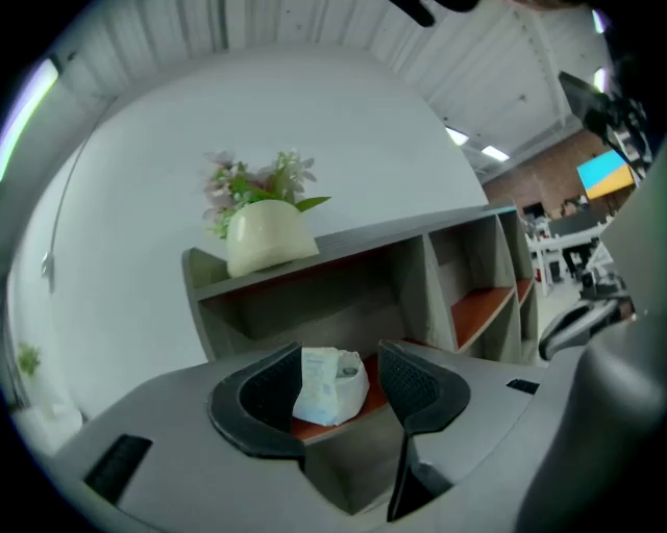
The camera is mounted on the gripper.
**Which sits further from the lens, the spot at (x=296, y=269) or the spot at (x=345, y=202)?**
The spot at (x=345, y=202).

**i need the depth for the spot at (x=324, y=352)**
163 mm.

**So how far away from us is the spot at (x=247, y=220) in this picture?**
156 mm.

